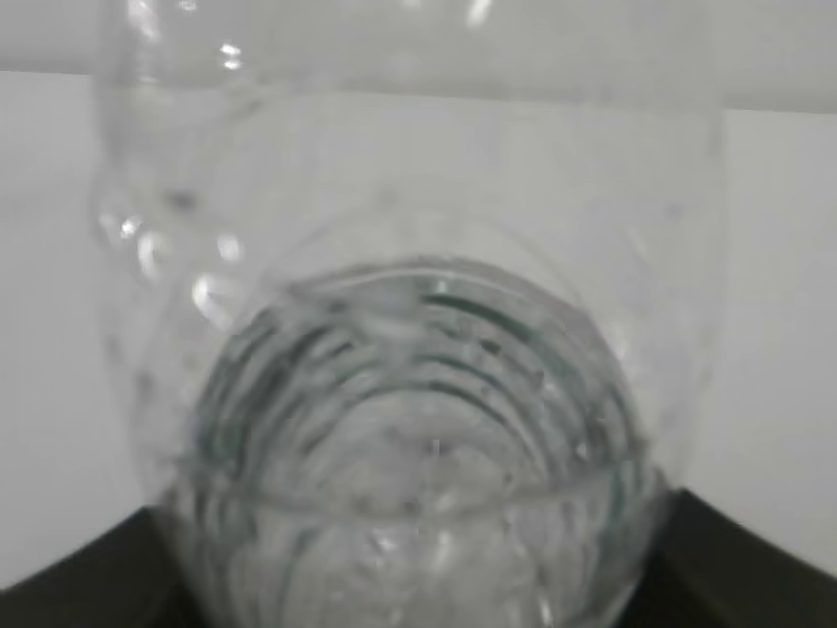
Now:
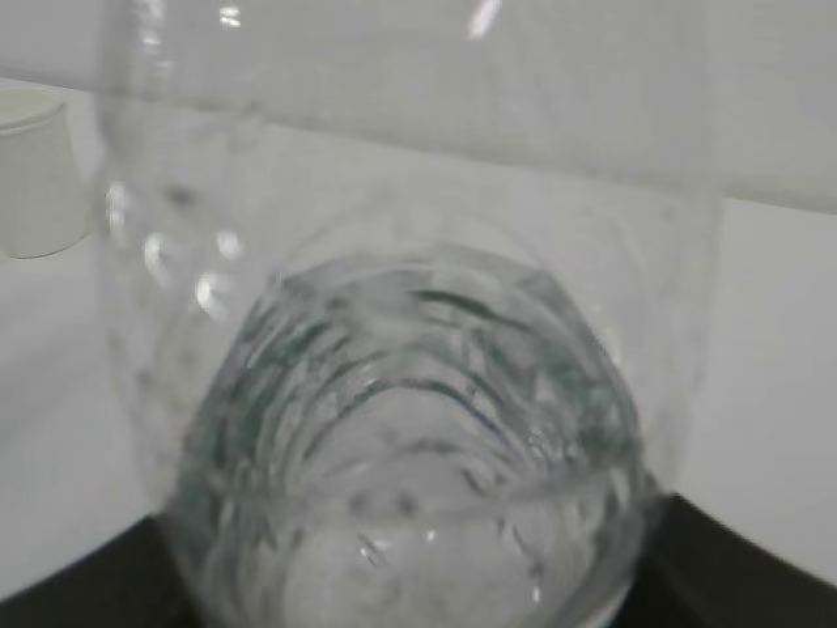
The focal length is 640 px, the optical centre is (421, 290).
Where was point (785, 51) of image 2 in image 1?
out of view
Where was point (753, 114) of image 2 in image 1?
out of view
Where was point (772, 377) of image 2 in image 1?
[815, 313]
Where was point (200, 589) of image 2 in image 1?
on the gripper
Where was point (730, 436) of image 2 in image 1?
[770, 402]
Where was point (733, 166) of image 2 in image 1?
[727, 58]
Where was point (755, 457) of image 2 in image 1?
[811, 430]
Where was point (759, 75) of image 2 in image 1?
out of view
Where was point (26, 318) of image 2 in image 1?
out of view
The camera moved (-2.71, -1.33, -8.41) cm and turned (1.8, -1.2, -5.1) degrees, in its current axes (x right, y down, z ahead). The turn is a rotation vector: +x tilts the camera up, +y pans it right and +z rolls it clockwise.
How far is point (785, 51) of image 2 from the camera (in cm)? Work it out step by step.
Same point in image 1: out of view, so can't triangulate
Depth ~ 35.7 cm
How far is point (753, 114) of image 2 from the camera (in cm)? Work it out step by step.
Same point in image 1: out of view, so can't triangulate
Depth ~ 38.3 cm
